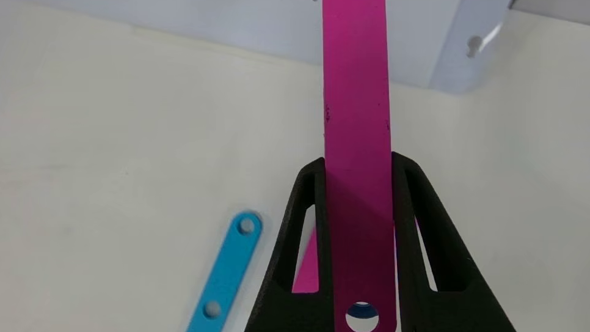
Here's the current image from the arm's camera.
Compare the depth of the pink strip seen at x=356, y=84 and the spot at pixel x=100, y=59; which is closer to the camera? pink strip seen at x=356, y=84
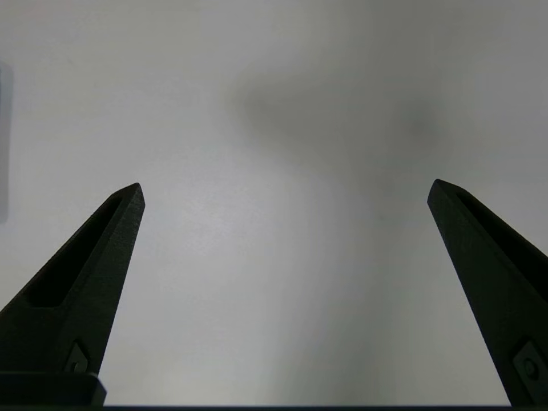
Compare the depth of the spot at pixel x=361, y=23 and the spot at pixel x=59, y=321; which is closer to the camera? spot at pixel x=59, y=321
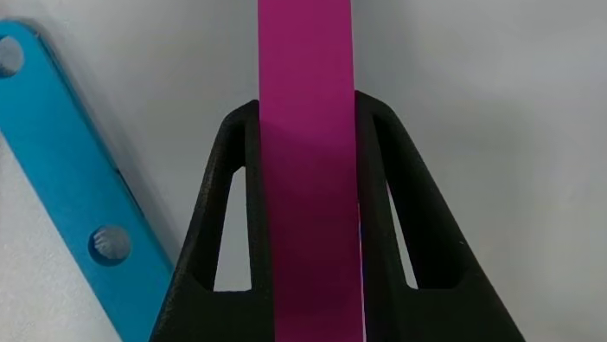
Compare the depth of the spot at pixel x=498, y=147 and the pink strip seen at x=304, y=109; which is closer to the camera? pink strip seen at x=304, y=109
